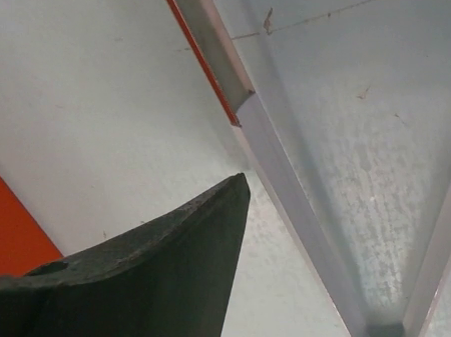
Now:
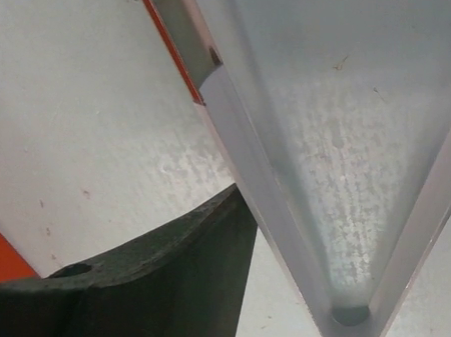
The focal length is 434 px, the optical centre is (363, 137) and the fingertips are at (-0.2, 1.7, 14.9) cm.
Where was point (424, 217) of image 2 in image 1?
[446, 228]
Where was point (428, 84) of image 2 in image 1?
[443, 107]
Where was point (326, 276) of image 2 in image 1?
[361, 296]
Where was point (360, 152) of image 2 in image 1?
[386, 174]
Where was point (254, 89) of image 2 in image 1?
[288, 121]
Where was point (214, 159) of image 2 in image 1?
[255, 187]
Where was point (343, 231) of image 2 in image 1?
[375, 251]
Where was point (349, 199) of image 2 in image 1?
[379, 219]
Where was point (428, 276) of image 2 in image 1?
out of view
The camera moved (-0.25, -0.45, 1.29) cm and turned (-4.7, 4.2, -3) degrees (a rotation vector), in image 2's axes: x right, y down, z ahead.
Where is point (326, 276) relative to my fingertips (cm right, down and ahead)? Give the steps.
Match in image 1: (361, 296)
Lens distortion: small
Corrected for the turn = (361, 296) rotated by (4.7, -4.2, 3) degrees = (322, 256)
Disparity in y = 256 - 276 = -20 px
Pixels from centre = 256 - 137 = 119 px
Depth = (focal length * move down - pixels from centre * move ahead) / disparity = (434 * (-0.45) - 119 * 1.29) / (-20) = (-195.3 - 153.51) / (-20) = -348.81 / (-20) = 17.4 cm
Right of the camera = (x - centre x) * depth / focal length = (326 - 363) * 17.4 / 434 = -1.5 cm
Down from the camera = (y - centre y) * depth / focal length = (276 - 137) * 17.4 / 434 = 5.6 cm
Offset = (right, down, depth) - fingertips = (-1.5, 5.6, 17.4) - (-0.2, 1.7, 14.9) = (-1.3, 3.9, 2.5) cm
Between the fingers? no
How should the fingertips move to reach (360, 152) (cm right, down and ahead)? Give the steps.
Match in image 1: (386, 174)
Lens distortion: small
Corrected for the turn = (386, 174) rotated by (4.7, -4.2, 3) degrees = (353, 139)
Disparity in y = 139 - 152 = -13 px
Pixels from centre = 139 - 137 = 2 px
Depth = (focal length * move down - pixels from centre * move ahead) / disparity = (434 * (-0.45) - 2 * 1.29) / (-13) = (-195.3 - 2.58) / (-13) = -197.88 / (-13) = 15.2 cm
Right of the camera = (x - centre x) * depth / focal length = (360 - 363) * 15.2 / 434 = -0.1 cm
Down from the camera = (y - centre y) * depth / focal length = (152 - 137) * 15.2 / 434 = 0.5 cm
Offset = (right, down, depth) - fingertips = (-0.1, 0.5, 15.2) - (-0.2, 1.7, 14.9) = (0.1, -1.2, 0.3) cm
Between the fingers? maybe
